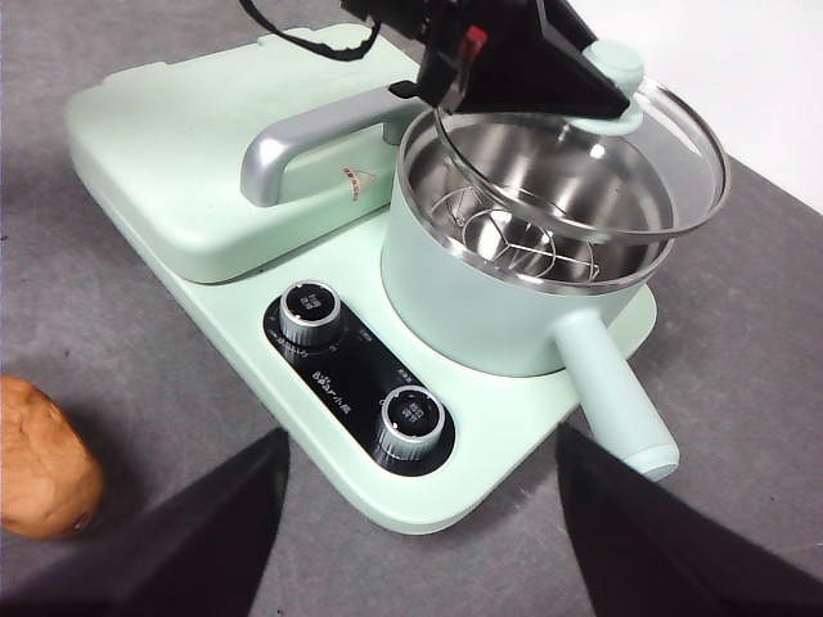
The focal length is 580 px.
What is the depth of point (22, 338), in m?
0.353
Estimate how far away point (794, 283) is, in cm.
53.0
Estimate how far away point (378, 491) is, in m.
0.284
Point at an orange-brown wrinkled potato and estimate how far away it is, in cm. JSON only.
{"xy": [53, 476], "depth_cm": 26.9}
